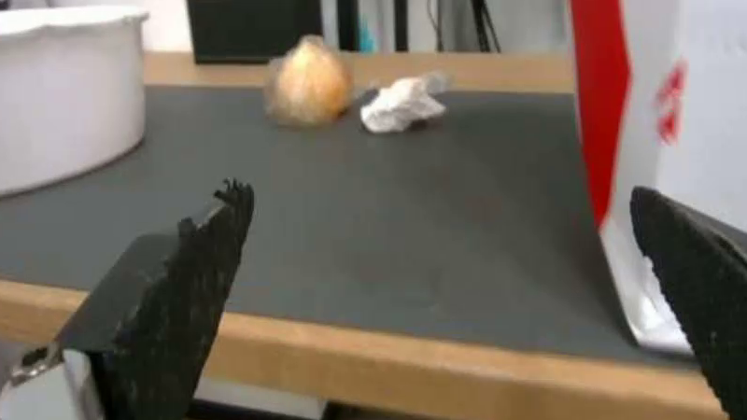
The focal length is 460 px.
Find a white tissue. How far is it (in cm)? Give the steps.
Pixel: (406, 103)
Edge pixels: (397, 80), (413, 122)
Span in pixels = √((413 - 397)² + (122 - 80)²) = 45 px
True span ≈ 4.2 cm
Distance = focal length × true span / span in pixels = 460 × 4.2 / 45 = 42.9 cm
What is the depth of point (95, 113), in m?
0.37
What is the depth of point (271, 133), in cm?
45.6
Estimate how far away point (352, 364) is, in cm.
20.3
